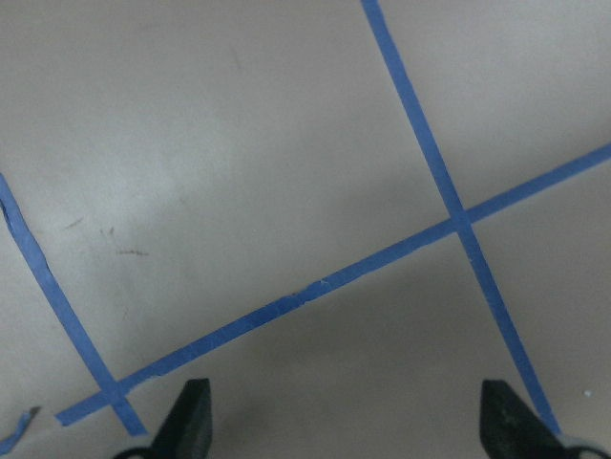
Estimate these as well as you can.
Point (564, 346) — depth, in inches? approximately 11.5 in
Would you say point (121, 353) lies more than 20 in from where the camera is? no
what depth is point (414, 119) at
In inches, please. approximately 10.6 in
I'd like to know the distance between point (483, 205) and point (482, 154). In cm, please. approximately 3.2 cm
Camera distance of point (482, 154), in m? approximately 0.276 m
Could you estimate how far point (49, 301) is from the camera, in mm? approximately 262 mm
